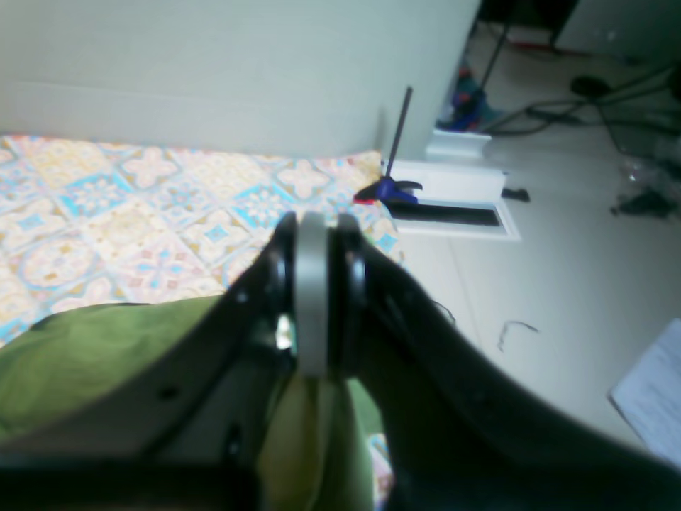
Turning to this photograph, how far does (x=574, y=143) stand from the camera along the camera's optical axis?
837 millimetres

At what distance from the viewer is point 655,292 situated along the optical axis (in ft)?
1.985

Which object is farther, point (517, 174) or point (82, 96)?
point (517, 174)

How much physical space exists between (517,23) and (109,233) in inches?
46.19

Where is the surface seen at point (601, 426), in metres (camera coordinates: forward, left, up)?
(0.454, -0.299, -0.195)

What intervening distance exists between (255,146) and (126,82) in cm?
20.0

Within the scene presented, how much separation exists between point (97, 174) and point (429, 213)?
20.18 inches

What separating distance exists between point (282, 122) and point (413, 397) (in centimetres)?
58.7

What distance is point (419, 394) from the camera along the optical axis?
0.224 feet

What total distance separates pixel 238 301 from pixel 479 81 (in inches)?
38.76

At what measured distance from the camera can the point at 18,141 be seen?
58.4 centimetres

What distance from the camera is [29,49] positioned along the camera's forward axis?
49.3cm

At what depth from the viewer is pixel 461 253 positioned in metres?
0.585

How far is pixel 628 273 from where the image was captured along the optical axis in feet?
2.032

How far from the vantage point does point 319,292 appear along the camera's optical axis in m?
0.097

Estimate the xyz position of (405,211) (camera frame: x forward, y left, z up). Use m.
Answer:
(0.620, -0.102, 0.069)

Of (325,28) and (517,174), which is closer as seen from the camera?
(325,28)

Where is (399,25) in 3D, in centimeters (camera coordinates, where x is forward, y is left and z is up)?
(49.6, -7.4, 29.2)

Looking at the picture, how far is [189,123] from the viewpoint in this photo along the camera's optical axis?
0.592 meters

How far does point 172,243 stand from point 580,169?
758 mm
